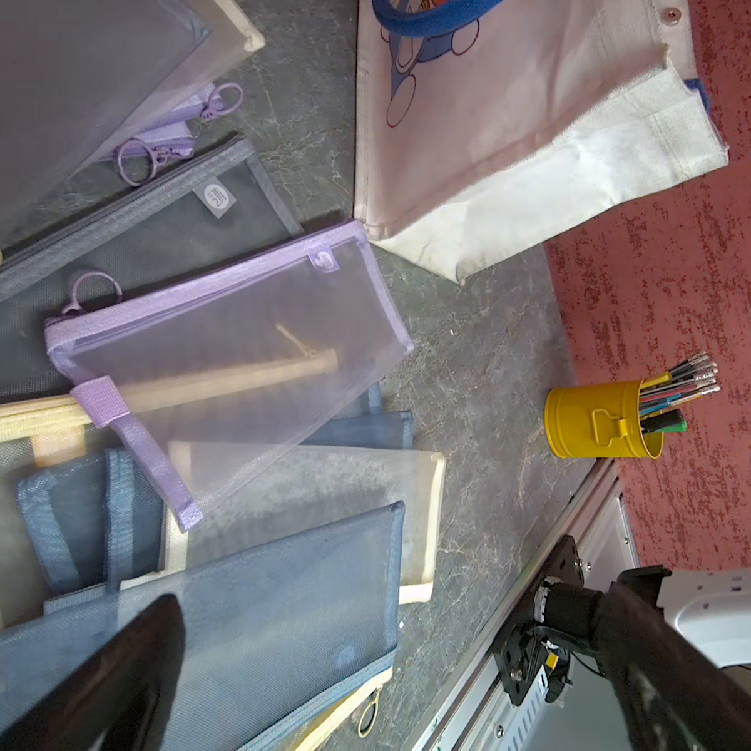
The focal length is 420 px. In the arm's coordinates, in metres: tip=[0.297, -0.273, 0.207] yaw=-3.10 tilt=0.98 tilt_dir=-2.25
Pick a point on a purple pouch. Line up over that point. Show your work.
Purple pouch: at (239, 351)
Where the gripper would land: (164, 531)
Error right in the image ≈ 0.039 m
Error up in the image ≈ 0.097 m
Image right, in the arm's axes = (cos(yaw), sin(yaw)) = (cos(-3.10), sin(-3.10)) = (-0.999, -0.042)
Image up, in the arm's axes = (-sin(yaw), cos(yaw)) = (0.042, -0.999)
Move = error right × image right + error up × image up = 0.039 × (-0.999, -0.042) + 0.097 × (0.042, -0.999) = (-0.035, -0.099) m
New position = tip + move = (0.297, -0.273) + (-0.035, -0.099) = (0.262, -0.372) m
Distance to move = √((-0.035)² + (-0.099)²) = 0.105 m
Lined up to begin with (within 0.02 m)? 0.105 ≥ 0.02, so no
